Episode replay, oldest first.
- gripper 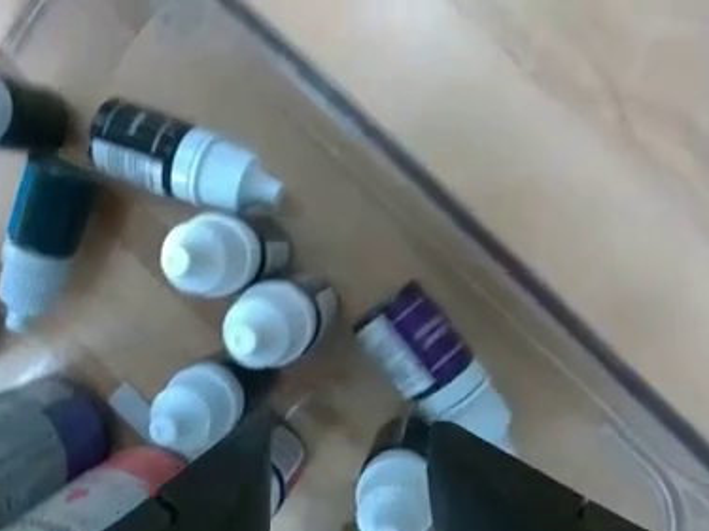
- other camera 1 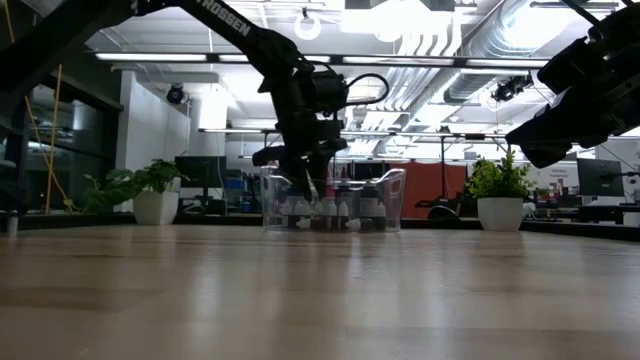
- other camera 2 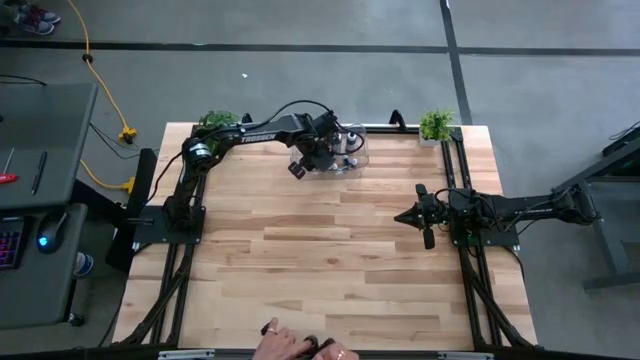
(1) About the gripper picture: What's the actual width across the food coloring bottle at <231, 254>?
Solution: 1.7 cm
